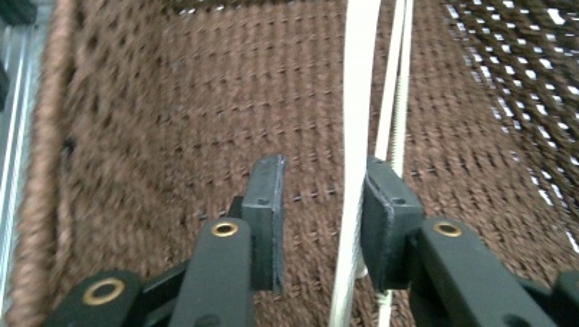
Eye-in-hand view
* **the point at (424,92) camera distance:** 244 millimeters
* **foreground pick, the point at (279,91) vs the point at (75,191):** the point at (75,191)
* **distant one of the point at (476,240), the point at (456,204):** the point at (456,204)
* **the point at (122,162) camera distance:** 130 millimeters
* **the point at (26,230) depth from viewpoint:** 74 millimeters
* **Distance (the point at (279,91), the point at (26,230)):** 183 millimeters
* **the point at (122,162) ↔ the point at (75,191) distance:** 40 millimeters
